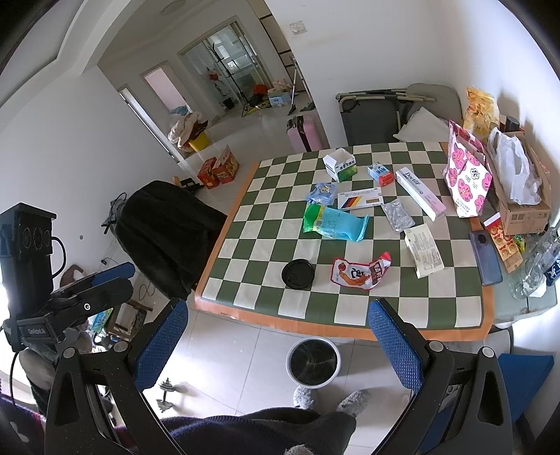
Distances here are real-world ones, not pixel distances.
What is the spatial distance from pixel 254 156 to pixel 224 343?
214.8 cm

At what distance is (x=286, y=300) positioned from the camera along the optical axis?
56.5cm

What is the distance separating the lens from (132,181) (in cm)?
201.6

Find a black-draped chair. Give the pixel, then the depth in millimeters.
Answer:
(164, 228), 1074 millimeters

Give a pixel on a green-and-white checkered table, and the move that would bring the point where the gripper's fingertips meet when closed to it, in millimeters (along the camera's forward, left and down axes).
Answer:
(265,224), offset (633, 50, -85)

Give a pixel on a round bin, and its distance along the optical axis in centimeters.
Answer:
(313,361), 96.5 centimeters

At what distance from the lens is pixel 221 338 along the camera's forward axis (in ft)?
4.47

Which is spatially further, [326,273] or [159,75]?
[159,75]

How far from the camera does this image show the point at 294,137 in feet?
5.38

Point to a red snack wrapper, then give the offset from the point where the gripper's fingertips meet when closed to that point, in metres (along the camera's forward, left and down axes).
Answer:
[360,273], offset (0.386, -0.204, 0.053)

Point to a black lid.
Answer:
[298,274]

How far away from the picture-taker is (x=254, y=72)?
335.0 cm

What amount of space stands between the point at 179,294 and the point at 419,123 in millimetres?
1786

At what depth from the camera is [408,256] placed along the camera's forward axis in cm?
49.0

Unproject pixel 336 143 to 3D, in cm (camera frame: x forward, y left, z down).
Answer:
(158.0, -46.1, -76.0)

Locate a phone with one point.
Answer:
(484, 257)

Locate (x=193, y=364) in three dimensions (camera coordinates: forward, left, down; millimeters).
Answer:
(1312, 638, 943)

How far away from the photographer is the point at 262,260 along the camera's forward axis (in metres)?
0.68

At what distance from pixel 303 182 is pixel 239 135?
2.87 metres

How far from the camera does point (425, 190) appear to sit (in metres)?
0.53

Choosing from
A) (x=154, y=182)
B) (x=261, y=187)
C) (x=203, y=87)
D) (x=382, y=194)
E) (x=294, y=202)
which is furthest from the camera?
(x=203, y=87)

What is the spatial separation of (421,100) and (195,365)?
7.709 ft
